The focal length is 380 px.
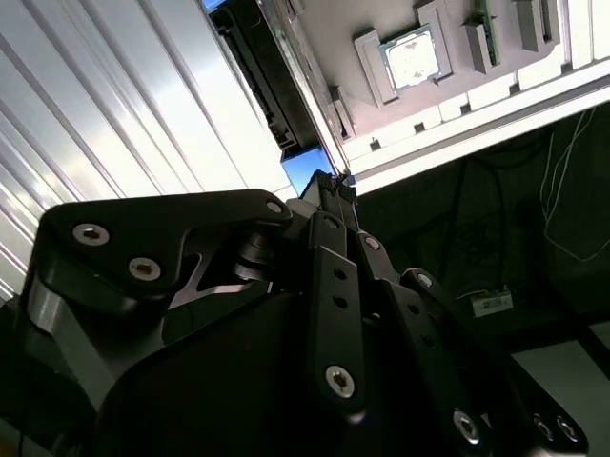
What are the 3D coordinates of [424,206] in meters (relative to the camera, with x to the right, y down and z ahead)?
(0.411, -0.070, 1.280)

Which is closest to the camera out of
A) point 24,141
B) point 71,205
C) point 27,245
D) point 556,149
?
point 71,205

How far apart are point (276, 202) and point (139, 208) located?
0.043 metres

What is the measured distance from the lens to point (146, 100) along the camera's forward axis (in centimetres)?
31.3

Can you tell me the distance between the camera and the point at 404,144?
0.328m

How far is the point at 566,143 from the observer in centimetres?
117.0

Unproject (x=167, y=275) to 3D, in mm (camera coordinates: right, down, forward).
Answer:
(-26, 10, 73)

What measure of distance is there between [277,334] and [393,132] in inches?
10.93

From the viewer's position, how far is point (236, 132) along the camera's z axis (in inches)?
12.84

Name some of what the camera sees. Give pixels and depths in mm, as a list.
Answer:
- disk (307, 170): 174 mm

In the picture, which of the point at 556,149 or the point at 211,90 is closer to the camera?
the point at 211,90

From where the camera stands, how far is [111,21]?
0.925 feet

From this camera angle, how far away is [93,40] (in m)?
0.290

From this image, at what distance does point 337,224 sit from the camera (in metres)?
0.125

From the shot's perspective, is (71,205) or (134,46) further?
(134,46)

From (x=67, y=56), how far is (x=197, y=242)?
0.295 m

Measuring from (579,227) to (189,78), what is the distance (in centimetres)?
147.7

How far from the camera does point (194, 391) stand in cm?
6.0
